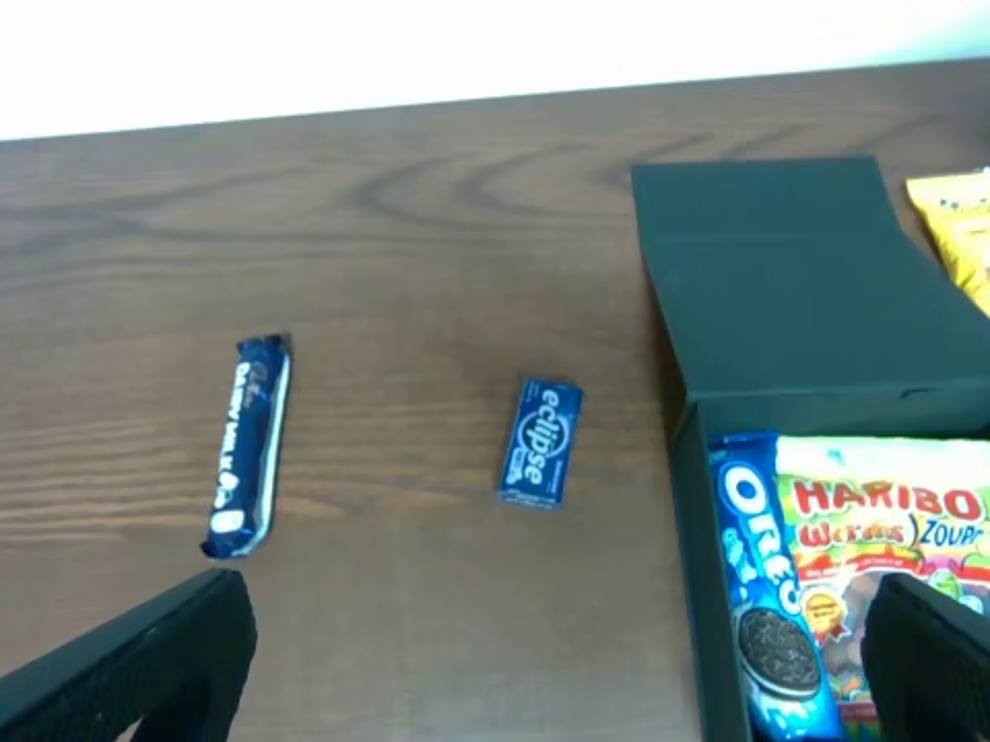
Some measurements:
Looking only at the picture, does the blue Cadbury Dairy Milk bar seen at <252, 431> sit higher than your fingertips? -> Yes.
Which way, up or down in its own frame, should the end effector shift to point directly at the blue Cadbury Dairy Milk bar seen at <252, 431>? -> Go down.
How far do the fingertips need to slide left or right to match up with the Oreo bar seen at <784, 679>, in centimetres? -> Close to 11.3 centimetres right.
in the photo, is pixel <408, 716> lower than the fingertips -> Yes.
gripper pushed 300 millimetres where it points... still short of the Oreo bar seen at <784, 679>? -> no
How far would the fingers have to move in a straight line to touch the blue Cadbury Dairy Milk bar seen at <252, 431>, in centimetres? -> 37.0 centimetres from the fingertips.
